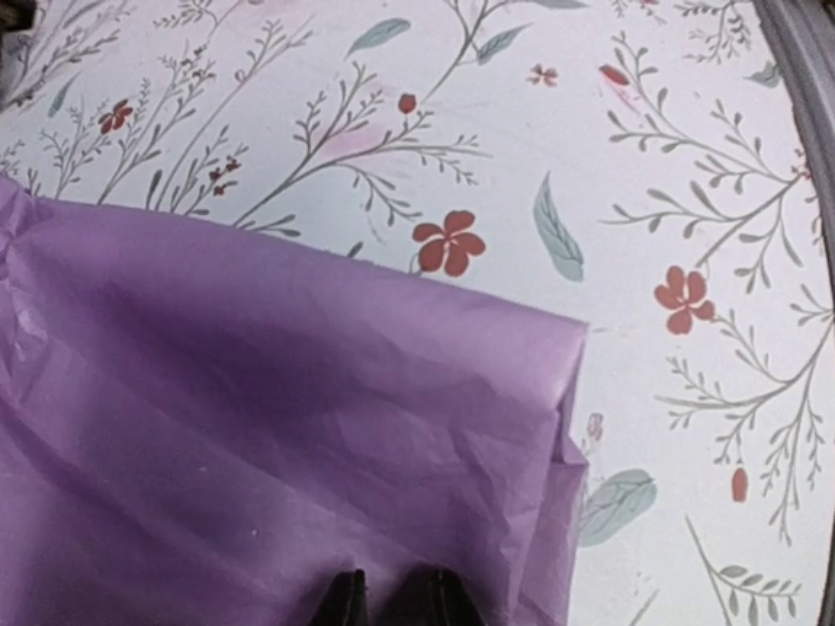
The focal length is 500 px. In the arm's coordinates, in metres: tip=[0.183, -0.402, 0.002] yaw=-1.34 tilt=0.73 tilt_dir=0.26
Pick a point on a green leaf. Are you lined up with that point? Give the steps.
Green leaf: at (564, 250)
Where the gripper would land if it went straight down: (398, 590)
Gap right in the image ≈ 0.041 m
Gap up in the image ≈ 0.078 m
Image right, in the arm's axes = (cos(yaw), sin(yaw)) = (cos(-1.34), sin(-1.34)) = (0.229, -0.973)
Image up, in the arm's axes = (-sin(yaw), cos(yaw)) = (0.973, 0.229)
Move = gap right × image right + gap up × image up = 0.041 × (0.229, -0.973) + 0.078 × (0.973, 0.229) = (0.085, -0.022) m
New position = tip + move = (0.183, -0.402) + (0.085, -0.022) = (0.268, -0.424) m
Length of the move = √(0.085² + (-0.022)²) = 0.088 m
Lined up (within 0.02 m)? 0.088 ≥ 0.02, so no
